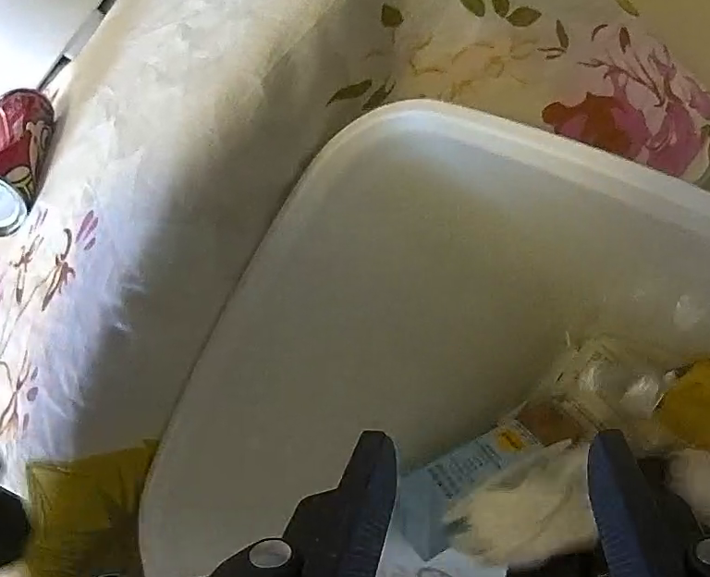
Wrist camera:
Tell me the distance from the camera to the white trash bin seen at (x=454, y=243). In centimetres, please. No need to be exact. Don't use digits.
Twenty-four centimetres
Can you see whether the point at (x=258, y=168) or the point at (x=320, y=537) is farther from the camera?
The point at (x=258, y=168)
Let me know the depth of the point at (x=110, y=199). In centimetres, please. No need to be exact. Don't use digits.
Twenty-one centimetres
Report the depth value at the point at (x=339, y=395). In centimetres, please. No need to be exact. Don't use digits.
Twenty-five centimetres
